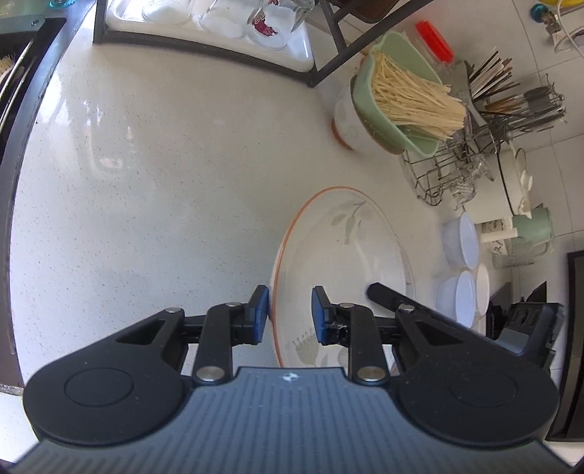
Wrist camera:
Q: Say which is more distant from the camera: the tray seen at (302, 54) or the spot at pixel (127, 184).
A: tray seen at (302, 54)
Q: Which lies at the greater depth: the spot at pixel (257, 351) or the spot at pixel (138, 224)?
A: spot at pixel (257, 351)
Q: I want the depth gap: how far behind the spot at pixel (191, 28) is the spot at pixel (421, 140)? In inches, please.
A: 2.6
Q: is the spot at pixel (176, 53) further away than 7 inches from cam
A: Yep
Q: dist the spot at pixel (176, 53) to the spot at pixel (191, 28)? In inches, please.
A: 1.6
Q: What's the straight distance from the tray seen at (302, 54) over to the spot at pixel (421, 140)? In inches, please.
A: 7.6
